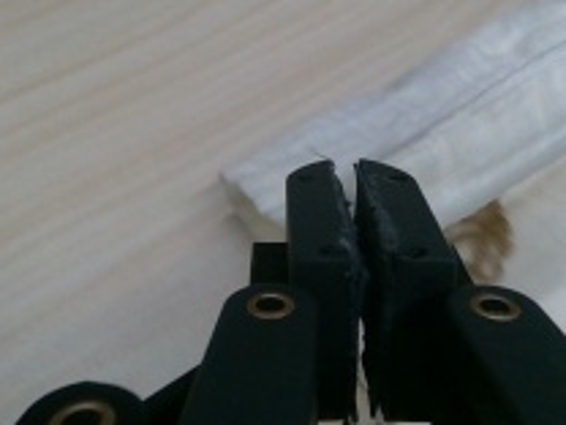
Q: Straight-line distance, the spot at 17,6 to the spot at 145,12 (millimeters)? Just the number.
A: 52
Q: camera to the spot at 398,36 distance pls
Give it in millimeters. Just the number.
A: 220
Q: Give the depth of the spot at 145,12 relative to the camera. Give it in millimeters. Just the number.
A: 229
